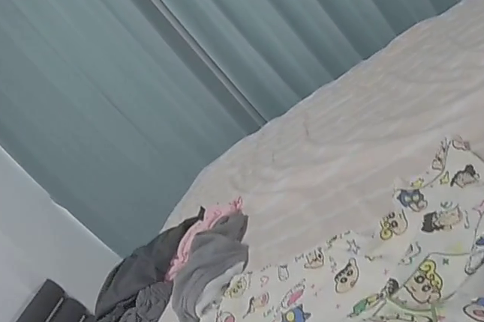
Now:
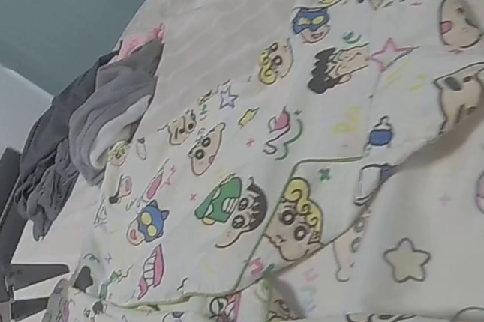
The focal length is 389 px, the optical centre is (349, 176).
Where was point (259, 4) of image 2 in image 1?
[347, 199]
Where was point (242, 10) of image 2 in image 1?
[330, 200]
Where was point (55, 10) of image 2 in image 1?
[116, 161]
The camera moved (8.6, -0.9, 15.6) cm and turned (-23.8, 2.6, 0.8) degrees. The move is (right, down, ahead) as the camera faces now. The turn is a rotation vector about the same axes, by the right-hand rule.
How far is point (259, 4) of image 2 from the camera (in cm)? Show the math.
In image 1: (347, 199)
Lens distortion: too large to triangulate
Depth ≈ 49.5 cm
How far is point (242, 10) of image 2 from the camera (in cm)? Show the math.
In image 1: (330, 200)
Lens distortion: too large to triangulate
Depth ≈ 52.9 cm
